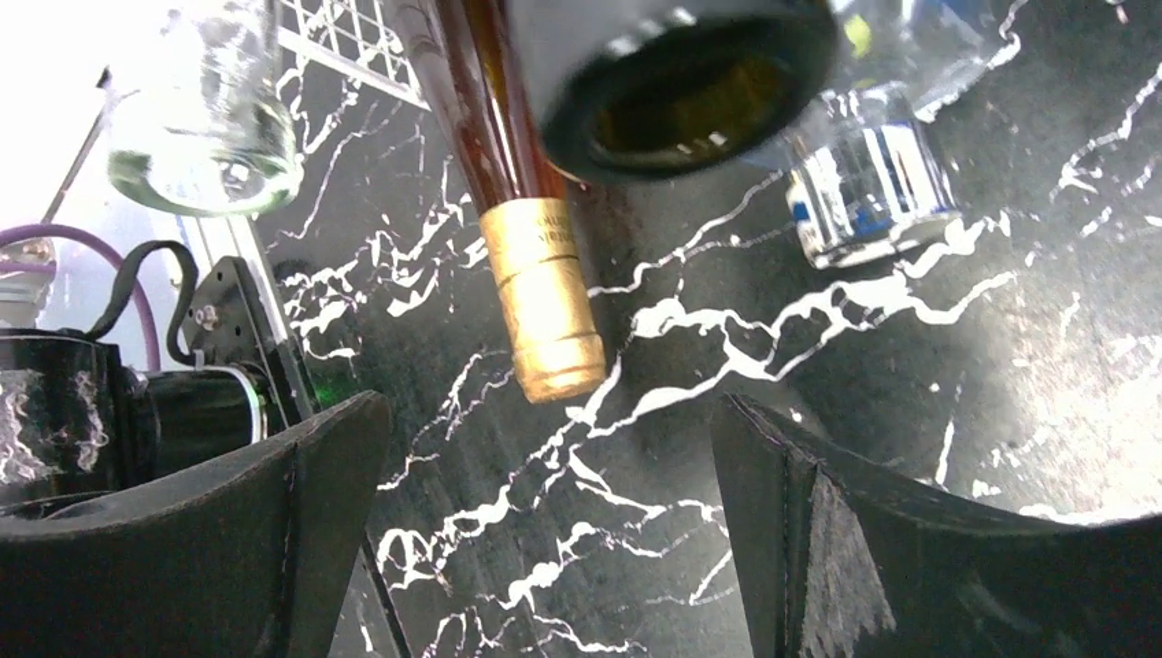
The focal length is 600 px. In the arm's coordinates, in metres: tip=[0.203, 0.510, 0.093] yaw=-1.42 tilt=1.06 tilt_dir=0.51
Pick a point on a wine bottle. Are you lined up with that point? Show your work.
Wine bottle: at (454, 30)
Where the gripper would land if lowered vertically: (668, 398)
Gap right in the picture ≈ -0.046 m
Gap up in the picture ≈ 0.121 m
Picture right, in the arm's axes = (cos(yaw), sin(yaw)) = (cos(-1.42), sin(-1.42)) = (0.150, -0.989)
Picture up, in the arm's axes = (-sin(yaw), cos(yaw)) = (0.989, 0.150)
Move = gap right · picture right + gap up · picture up = -0.046 · (0.150, -0.989) + 0.121 · (0.989, 0.150) = (0.113, 0.064) m
Goal = tip + move = (0.203, 0.510) + (0.113, 0.064) = (0.316, 0.574) m
Length of the move = √(0.113² + 0.064²) = 0.130 m
Lined up (within 0.02 m)? 0.130 ≥ 0.02, so no
